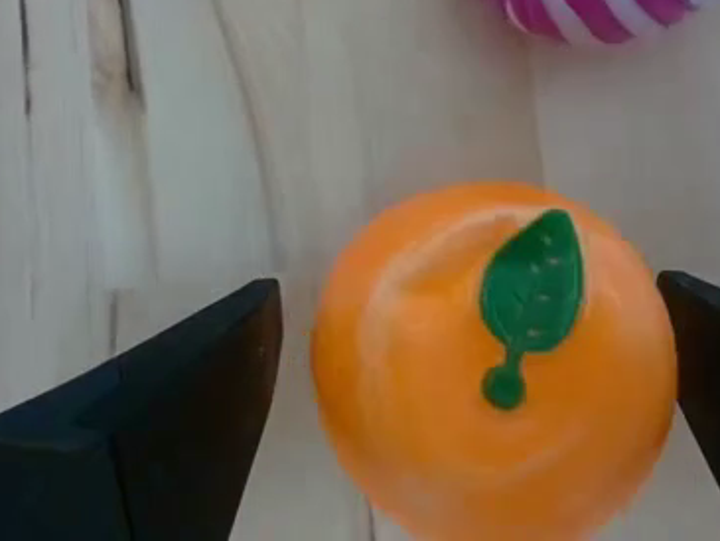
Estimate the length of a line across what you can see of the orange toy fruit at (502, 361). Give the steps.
Physical size ≈ 5.1 cm
Endpoints: (310, 361), (677, 361)
Apparent size = 677 − 310 = 367 px
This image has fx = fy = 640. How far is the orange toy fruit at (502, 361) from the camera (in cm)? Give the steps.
Distance from the camera = focal length × physical size / apparent size = 640 × 5.1 / 367 = 8.9 cm
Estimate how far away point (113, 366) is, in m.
0.07
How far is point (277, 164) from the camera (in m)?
0.12
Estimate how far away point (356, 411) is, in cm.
8.3
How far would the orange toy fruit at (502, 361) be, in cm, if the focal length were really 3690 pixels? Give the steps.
Distance from the camera = focal length × physical size / apparent size = 3690 × 5.1 / 367 = 51.3 cm
